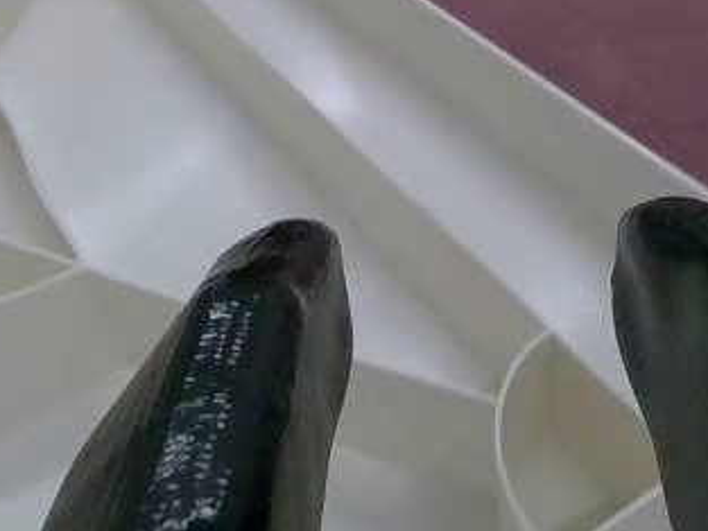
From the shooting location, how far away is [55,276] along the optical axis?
17.8 centimetres

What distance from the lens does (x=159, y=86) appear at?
0.907ft

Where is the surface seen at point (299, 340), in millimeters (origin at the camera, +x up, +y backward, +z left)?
(-6, -74, 4)

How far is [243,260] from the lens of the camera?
0.275 ft

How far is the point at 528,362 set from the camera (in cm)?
16.6

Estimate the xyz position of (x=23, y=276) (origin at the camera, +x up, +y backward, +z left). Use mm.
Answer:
(-2, -198, 69)

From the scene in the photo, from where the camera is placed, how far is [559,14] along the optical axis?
324mm

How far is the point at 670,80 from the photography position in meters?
0.287

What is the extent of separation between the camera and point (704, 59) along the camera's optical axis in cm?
29.4

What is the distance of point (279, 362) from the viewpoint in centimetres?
7.0

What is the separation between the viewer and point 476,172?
22.7 cm

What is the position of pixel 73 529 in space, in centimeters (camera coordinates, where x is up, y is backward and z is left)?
(-1.7, -6.3, 1.8)
